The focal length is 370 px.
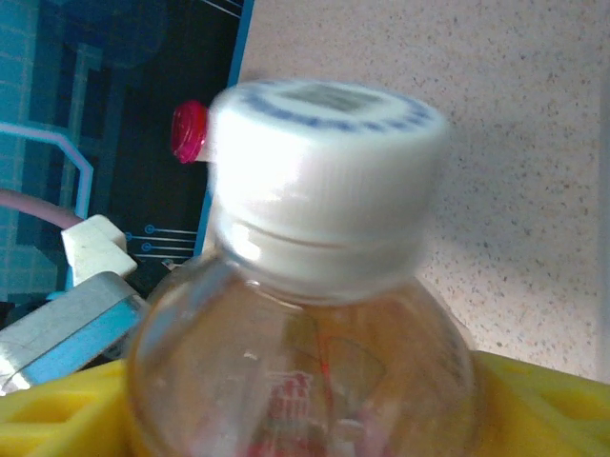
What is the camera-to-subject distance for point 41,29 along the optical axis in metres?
0.545

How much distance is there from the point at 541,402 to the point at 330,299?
0.041 m

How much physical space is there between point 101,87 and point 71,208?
209mm

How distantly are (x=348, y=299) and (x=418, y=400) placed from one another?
0.022 m

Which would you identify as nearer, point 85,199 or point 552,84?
point 552,84

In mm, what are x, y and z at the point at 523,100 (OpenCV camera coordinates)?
(161, -98, 274)

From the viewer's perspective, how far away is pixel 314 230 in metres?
0.070

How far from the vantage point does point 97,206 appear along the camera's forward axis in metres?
0.656

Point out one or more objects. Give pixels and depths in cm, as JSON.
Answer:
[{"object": "white cap", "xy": [325, 163], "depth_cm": 6.6}]

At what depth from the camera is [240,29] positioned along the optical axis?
67.8cm

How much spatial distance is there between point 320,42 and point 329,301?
480 millimetres

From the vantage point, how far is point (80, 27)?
0.570 meters

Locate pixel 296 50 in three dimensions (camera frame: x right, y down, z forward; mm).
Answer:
(-13, -254, 520)

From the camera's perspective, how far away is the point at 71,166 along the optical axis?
0.616 meters

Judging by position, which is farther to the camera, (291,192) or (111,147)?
(111,147)

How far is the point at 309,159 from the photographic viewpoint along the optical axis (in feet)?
0.216

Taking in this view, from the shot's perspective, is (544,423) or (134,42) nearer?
(544,423)

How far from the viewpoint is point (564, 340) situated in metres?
0.240
